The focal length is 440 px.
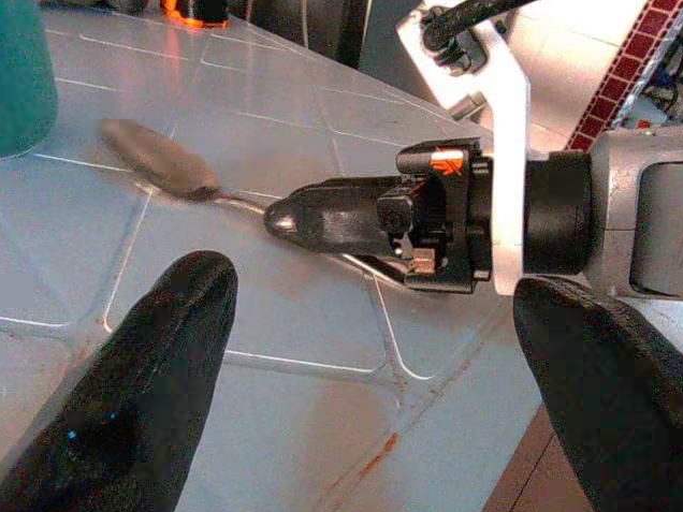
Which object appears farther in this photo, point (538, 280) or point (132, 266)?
point (132, 266)

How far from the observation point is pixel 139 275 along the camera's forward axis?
17.3 centimetres

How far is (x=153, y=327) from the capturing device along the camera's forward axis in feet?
0.224

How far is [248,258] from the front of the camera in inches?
7.62

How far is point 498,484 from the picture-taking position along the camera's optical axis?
136 millimetres

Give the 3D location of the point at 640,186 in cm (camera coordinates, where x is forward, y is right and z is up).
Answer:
(12.8, 9.0, 2.1)

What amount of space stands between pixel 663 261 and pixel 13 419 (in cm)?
19.4

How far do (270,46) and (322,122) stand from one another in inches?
8.48

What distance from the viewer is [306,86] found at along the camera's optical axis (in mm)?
408

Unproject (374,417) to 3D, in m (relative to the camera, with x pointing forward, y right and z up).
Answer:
(0.146, 0.011, -0.055)

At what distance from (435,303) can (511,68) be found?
104mm

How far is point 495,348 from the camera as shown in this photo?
0.595 feet

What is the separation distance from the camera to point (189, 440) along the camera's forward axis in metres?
0.076

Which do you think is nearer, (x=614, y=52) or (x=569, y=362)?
(x=569, y=362)

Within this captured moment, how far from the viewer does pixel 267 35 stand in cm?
53.3

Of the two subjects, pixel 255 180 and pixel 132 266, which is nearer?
pixel 132 266

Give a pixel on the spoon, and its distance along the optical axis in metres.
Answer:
(160, 162), 0.211 metres

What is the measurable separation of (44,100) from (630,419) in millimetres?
264
